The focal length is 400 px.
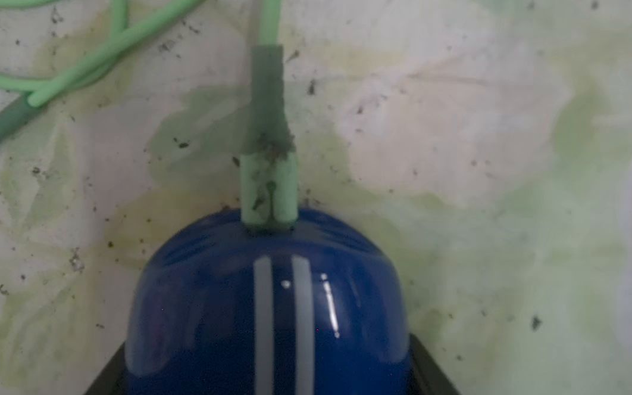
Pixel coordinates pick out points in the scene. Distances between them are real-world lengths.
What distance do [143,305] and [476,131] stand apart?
0.240ft

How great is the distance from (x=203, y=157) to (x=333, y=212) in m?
0.034

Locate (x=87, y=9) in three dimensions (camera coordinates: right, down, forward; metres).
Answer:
(-0.057, -0.044, 0.090)

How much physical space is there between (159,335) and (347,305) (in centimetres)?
3.3

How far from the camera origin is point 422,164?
90 mm

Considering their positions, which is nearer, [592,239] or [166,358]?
[166,358]

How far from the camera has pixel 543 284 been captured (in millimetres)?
95

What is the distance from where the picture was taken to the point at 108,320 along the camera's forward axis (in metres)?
0.118

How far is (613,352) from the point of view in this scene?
97mm

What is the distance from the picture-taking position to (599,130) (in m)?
0.083

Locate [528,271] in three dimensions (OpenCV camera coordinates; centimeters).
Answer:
(4.5, 1.4, 9.4)

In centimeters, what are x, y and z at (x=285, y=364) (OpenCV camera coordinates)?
(-0.5, 2.5, 6.9)

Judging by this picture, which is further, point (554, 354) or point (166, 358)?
point (554, 354)

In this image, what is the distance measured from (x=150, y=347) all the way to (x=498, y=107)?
79mm

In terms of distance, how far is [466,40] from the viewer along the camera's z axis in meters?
0.081

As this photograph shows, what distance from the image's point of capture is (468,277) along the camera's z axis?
0.318ft

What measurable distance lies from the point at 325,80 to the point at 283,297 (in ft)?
0.145

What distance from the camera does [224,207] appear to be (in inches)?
3.96

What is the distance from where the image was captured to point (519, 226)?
0.091 m

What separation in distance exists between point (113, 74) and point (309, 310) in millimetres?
72

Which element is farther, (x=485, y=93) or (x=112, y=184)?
(x=112, y=184)
